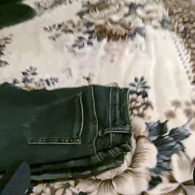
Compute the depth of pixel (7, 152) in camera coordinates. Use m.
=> 0.363
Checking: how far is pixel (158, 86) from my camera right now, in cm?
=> 52.0
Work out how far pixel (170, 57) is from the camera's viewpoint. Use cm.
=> 58.2
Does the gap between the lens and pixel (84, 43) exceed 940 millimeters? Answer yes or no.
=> No
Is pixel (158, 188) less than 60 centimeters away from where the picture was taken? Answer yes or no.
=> Yes
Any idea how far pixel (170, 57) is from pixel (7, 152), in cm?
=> 52.6
